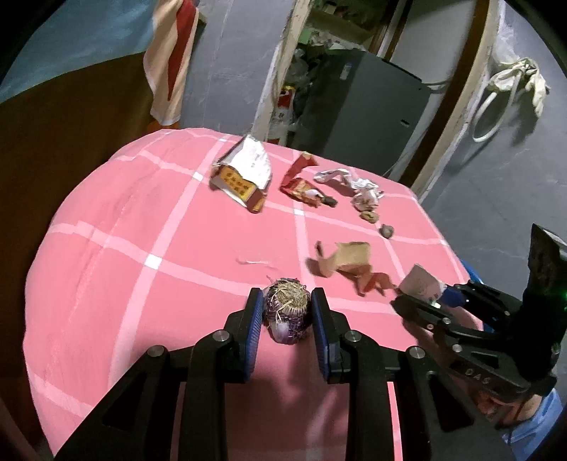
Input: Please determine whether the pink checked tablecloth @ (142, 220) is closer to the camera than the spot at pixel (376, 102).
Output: Yep.
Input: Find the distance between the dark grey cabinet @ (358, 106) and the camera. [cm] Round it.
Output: 85 cm.
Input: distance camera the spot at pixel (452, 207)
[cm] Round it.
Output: About 74 cm.
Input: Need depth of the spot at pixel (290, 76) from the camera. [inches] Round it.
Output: The camera is 48 in from the spot at pixel (290, 76).
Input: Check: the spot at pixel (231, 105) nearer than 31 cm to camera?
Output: Nope.
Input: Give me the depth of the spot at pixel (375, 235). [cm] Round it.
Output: Approximately 23 cm.
